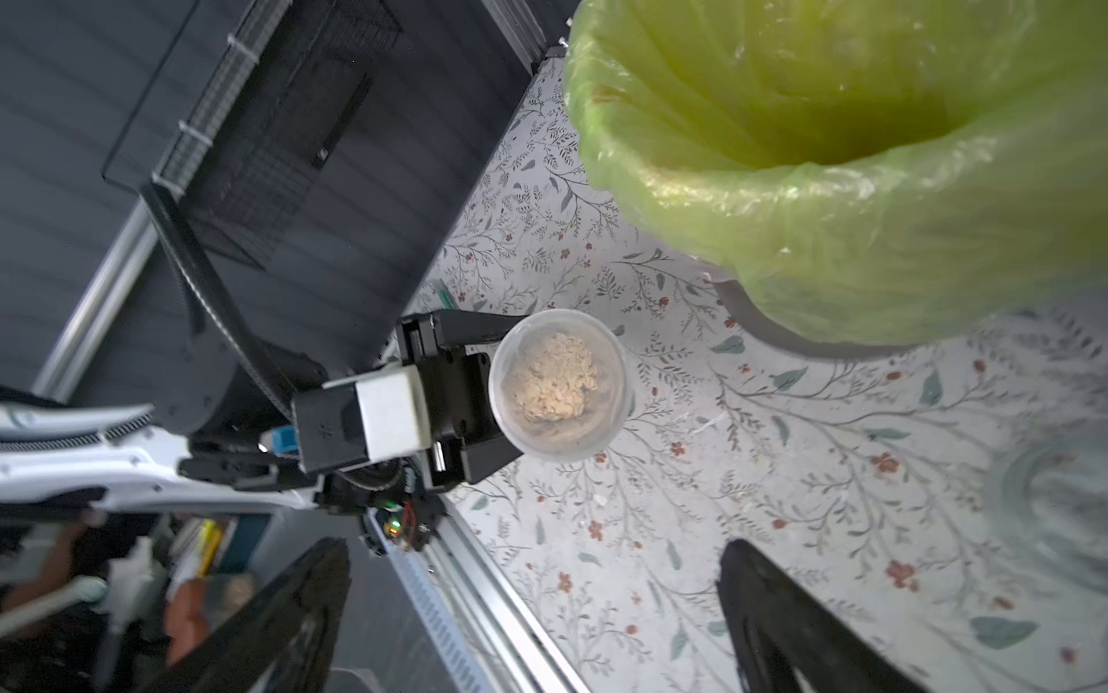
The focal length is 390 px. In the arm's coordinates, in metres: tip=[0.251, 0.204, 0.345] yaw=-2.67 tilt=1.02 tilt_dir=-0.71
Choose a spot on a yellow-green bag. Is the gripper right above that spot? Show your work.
Yellow-green bag: pixel (839, 180)
Where the gripper would land: (736, 548)
Gap right in the image ≈ 0.091 m
Gap up in the image ≈ 0.108 m
Image right, in the arm's axes = (cos(yaw), sin(yaw)) = (cos(-2.67), sin(-2.67)) = (-0.891, -0.454)
Image up, in the arm's axes = (-sin(yaw), cos(yaw)) = (0.454, -0.891)
Move = gap right × image right + gap up × image up = 0.091 × (-0.891, -0.454) + 0.108 × (0.454, -0.891) = (-0.032, -0.138) m
Target = tip + move = (0.251, 0.204) + (-0.032, -0.138) = (0.219, 0.066) m
Distance to move = √((-0.032)² + (-0.138)²) = 0.142 m
Lined up (within 0.02 m)? 0.142 ≥ 0.02, so no
